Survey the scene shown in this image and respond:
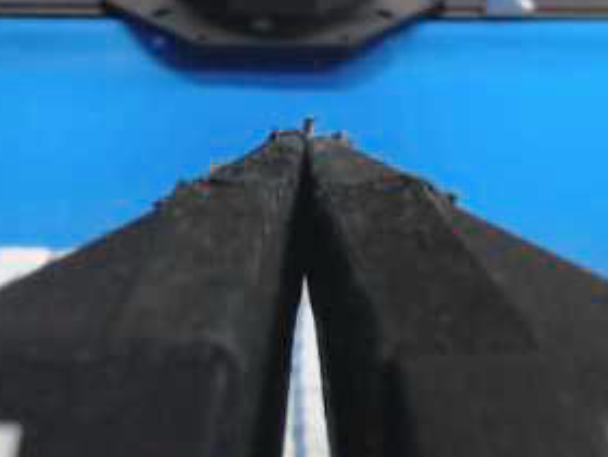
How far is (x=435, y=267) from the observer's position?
0.337ft

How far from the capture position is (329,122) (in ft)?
2.331

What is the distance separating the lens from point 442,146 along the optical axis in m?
0.696

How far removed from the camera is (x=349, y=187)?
130 mm

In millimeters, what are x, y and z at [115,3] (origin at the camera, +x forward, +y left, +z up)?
(776, 107, 128)

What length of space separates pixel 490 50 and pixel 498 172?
0.405 ft

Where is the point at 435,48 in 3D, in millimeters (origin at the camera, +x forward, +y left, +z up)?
(778, -75, 102)

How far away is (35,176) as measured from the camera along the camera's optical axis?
0.663 m

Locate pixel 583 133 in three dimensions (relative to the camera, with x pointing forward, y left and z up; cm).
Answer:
(70.9, -14.3, 4.9)

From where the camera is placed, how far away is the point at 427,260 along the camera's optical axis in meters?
0.105

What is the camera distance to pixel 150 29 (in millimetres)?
768

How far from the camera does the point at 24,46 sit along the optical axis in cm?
76.5

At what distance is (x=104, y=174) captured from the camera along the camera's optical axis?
66.8 cm
